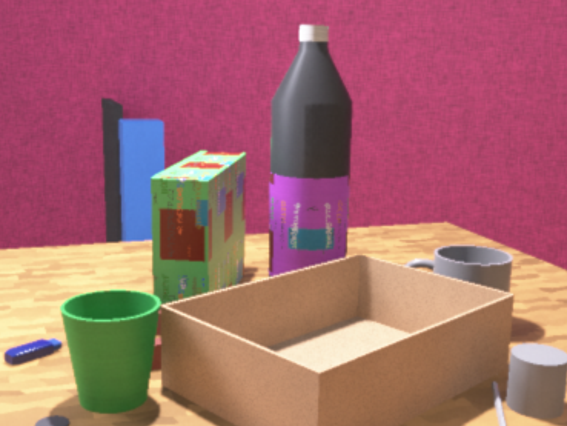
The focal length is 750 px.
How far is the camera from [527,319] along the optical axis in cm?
83.5

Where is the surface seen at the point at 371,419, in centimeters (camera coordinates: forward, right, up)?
(55.8, 6.5, -15.4)

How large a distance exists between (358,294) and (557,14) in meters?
2.241

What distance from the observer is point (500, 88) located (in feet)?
9.214

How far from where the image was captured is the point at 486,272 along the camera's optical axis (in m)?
0.756

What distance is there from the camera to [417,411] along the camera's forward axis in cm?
60.2

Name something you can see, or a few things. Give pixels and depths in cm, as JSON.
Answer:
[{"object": "box", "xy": [198, 226], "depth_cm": 75.6}, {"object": "cup", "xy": [111, 346], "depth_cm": 57.5}, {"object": "bin", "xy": [326, 334], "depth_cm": 76.7}, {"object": "plug", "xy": [31, 351], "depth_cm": 69.0}]

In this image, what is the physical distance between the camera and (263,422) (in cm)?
55.6

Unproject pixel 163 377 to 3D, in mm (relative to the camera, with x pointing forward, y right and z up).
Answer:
(646, -103, -142)

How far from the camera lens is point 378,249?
1.121 m

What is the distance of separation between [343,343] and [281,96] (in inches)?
10.35

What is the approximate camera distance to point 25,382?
2.130 feet

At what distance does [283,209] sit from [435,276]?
0.576 ft

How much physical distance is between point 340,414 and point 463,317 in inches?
6.18

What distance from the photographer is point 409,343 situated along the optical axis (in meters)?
0.578
